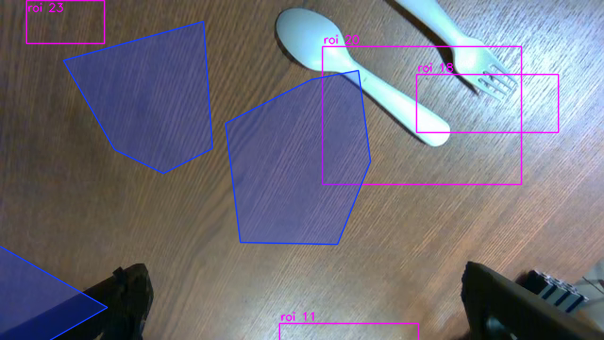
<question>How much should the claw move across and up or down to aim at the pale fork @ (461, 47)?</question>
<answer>right by 11.6 cm, then up by 6.0 cm</answer>
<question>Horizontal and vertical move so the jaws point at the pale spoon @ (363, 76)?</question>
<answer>right by 4.6 cm, then up by 3.9 cm</answer>
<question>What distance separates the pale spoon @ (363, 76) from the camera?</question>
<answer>22.5 cm</answer>
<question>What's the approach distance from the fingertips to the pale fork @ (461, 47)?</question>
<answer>16.3 cm</answer>
